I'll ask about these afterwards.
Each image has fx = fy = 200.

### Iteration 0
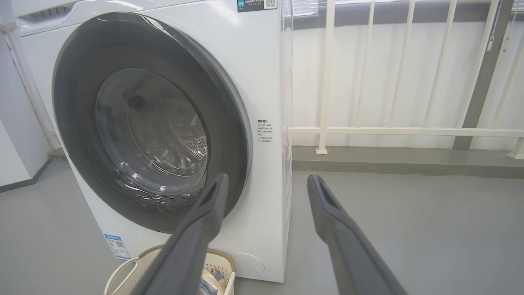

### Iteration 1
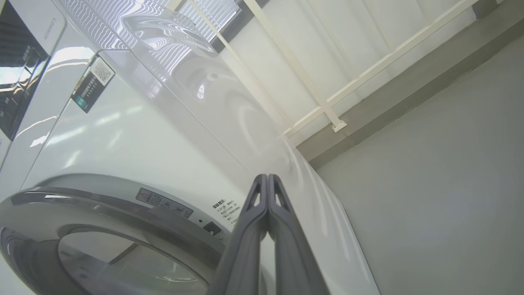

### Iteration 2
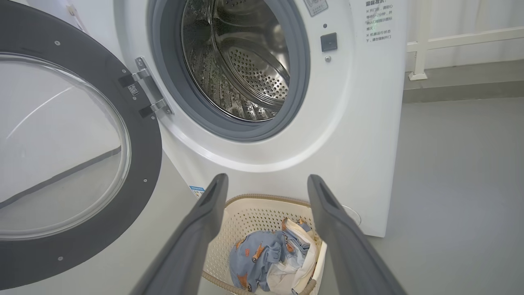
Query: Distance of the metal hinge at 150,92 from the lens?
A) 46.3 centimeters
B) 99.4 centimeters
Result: A)
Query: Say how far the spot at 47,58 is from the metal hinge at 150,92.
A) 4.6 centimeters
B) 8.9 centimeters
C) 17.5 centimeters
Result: C)
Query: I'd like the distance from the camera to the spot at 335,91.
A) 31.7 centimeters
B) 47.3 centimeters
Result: A)
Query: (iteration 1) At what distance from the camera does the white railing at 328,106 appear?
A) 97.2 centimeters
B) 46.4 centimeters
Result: A)
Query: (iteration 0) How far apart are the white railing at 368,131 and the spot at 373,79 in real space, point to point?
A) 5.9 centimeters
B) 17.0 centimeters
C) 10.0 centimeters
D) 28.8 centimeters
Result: D)
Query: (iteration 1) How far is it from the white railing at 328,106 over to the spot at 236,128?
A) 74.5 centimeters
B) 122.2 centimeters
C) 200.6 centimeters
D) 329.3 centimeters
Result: A)
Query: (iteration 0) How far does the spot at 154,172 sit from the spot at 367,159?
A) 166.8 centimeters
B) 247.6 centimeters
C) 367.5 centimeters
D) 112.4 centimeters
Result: D)
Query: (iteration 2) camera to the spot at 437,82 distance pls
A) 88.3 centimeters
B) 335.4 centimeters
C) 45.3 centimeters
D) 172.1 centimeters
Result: A)
